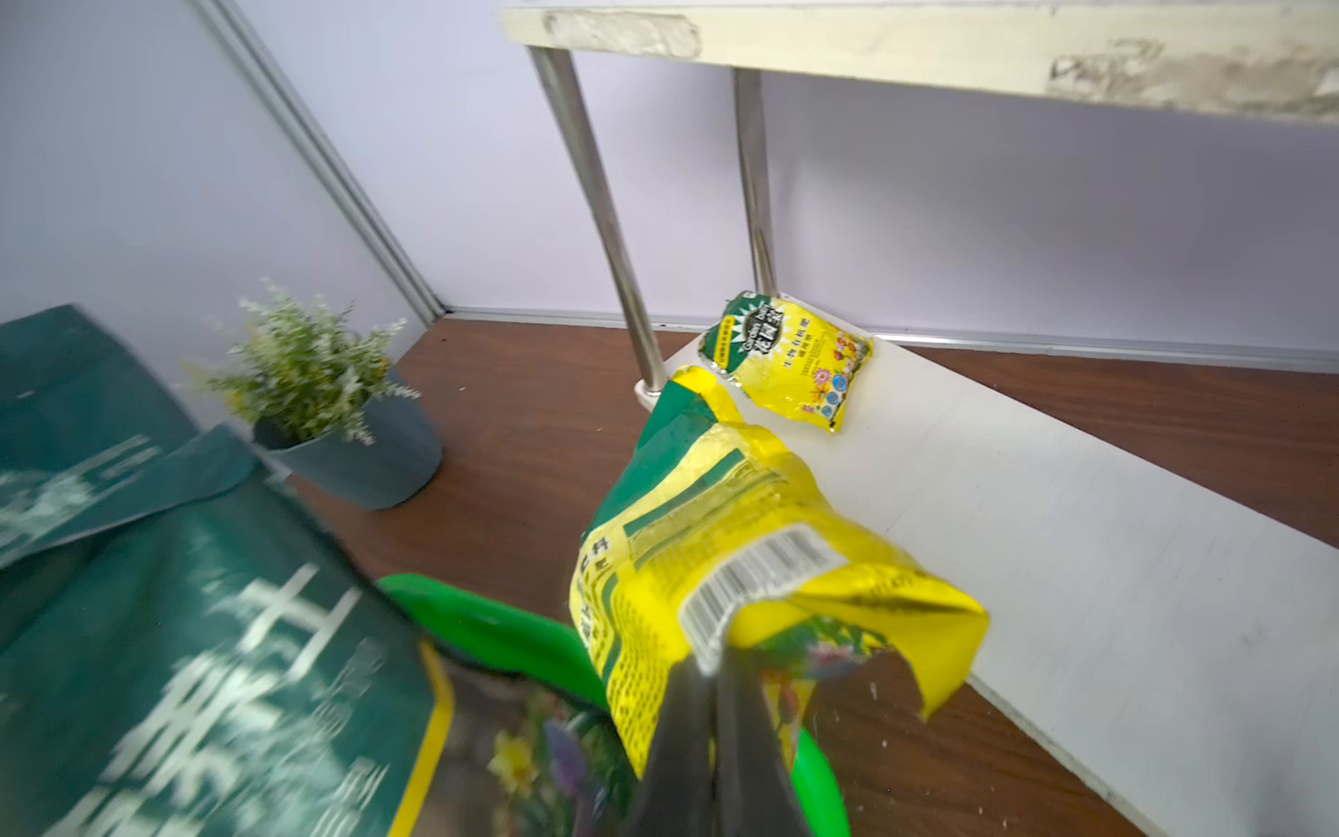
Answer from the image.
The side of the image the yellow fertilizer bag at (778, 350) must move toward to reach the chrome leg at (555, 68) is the left.
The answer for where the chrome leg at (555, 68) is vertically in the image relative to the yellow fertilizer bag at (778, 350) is up.
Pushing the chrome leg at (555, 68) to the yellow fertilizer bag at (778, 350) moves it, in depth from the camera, farther
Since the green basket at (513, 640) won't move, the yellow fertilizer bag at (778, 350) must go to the left in the image to meet it.
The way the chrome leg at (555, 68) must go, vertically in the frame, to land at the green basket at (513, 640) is down.
